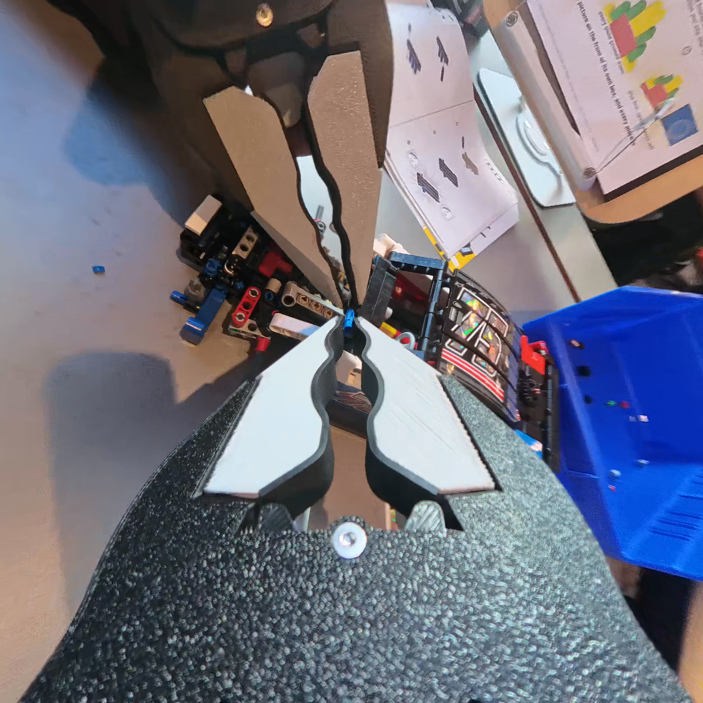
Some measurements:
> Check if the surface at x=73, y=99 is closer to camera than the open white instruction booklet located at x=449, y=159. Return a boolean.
true
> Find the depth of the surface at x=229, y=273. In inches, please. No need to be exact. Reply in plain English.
In camera coordinates, the surface at x=229, y=273 has a depth of 6in.
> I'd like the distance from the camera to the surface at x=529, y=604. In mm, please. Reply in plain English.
The surface at x=529, y=604 is at a depth of 44mm.
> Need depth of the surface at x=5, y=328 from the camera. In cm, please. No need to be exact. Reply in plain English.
The camera is separated from the surface at x=5, y=328 by 13cm.
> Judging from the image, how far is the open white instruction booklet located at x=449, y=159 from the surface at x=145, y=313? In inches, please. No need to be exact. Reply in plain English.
Measured point to point, the open white instruction booklet located at x=449, y=159 and the surface at x=145, y=313 are 14in apart.
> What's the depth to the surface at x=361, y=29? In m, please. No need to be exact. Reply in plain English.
The surface at x=361, y=29 appears at a camera distance of 0.11m.
